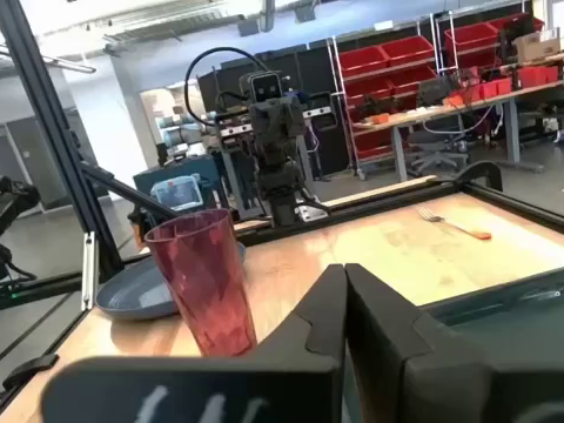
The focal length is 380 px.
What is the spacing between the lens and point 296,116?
22.51 inches

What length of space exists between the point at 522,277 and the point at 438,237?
6.65 inches

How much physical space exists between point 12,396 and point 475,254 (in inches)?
24.01

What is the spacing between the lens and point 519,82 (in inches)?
125.30

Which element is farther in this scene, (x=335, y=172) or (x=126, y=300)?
(x=335, y=172)

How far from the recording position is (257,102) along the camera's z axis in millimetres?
613

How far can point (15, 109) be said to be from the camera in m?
4.222

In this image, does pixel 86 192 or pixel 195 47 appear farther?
pixel 195 47

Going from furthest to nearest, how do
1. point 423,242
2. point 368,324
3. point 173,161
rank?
point 173,161 > point 423,242 > point 368,324

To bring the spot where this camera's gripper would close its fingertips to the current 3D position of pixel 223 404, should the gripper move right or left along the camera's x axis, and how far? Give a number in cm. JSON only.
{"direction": "left", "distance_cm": 2.3}

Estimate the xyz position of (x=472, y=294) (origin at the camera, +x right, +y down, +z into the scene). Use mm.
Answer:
(211, 91, 402)

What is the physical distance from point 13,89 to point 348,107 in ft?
11.709

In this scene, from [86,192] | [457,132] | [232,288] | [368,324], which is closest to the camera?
[368,324]

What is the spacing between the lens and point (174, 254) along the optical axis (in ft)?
1.219

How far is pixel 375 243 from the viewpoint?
0.625 m

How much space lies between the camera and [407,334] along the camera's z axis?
63mm

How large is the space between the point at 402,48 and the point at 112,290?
423.1 cm

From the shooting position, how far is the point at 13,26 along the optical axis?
24.36 inches

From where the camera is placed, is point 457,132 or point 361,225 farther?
point 457,132

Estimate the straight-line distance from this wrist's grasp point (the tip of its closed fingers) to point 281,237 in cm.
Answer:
65.2

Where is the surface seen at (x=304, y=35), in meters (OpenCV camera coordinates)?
(0.282, -2.109, 4.524)

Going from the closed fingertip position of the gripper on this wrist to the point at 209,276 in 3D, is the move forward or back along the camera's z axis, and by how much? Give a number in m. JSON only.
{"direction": "forward", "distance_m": 0.275}

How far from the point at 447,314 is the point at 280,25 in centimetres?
477.1

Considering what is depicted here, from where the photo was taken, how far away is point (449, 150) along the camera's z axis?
4042mm

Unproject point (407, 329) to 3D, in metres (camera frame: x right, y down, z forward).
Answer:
(0.022, 0.021, 0.065)

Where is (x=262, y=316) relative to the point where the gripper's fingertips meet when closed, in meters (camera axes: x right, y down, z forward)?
(-0.042, 0.118, 0.385)

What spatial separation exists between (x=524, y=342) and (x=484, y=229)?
0.905 ft
